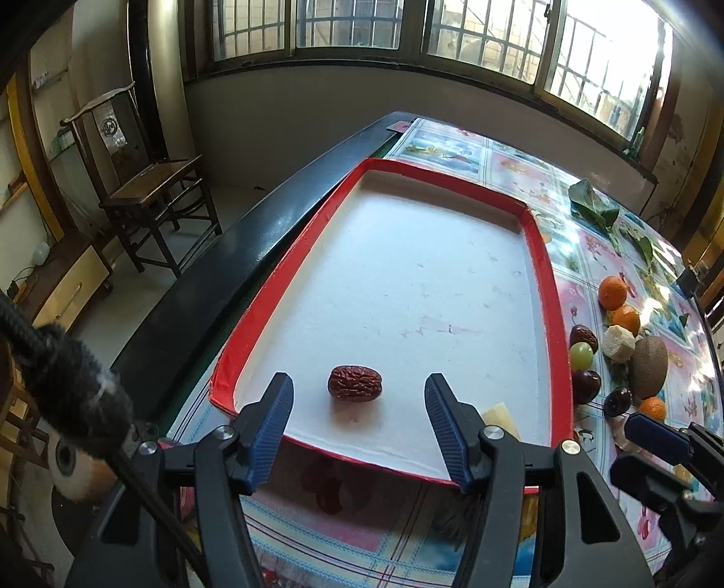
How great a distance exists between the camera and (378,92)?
0.964m

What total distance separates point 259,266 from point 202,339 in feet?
0.241

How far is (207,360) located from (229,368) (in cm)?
3.7

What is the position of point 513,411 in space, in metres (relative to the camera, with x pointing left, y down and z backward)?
(-0.098, 0.067, -0.149)

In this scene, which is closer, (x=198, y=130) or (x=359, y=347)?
(x=359, y=347)

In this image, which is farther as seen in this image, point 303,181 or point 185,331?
point 303,181

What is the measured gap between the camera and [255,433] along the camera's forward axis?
7.4cm

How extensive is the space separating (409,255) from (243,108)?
1.548 m

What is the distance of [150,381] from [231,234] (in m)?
0.149

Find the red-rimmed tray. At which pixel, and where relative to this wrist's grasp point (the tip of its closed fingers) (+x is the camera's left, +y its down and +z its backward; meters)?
[541, 253], offset (-0.169, -0.083, -0.085)

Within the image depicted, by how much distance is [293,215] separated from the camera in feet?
0.825

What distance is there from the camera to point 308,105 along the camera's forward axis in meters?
1.089

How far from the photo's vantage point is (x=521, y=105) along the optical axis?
30.77 inches

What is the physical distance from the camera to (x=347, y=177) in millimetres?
251

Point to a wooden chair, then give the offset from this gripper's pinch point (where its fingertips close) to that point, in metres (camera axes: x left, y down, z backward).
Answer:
[150,181], offset (0.896, -0.567, -0.724)

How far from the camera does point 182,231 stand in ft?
4.390

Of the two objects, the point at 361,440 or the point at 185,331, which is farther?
the point at 185,331

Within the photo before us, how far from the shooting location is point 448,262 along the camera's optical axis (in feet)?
0.737

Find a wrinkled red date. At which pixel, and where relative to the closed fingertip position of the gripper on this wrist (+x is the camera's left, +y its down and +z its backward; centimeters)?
(355,383), offset (0.1, 0.5, -0.9)

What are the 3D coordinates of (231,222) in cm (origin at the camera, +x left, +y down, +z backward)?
(71.4, -46.3, -139.0)
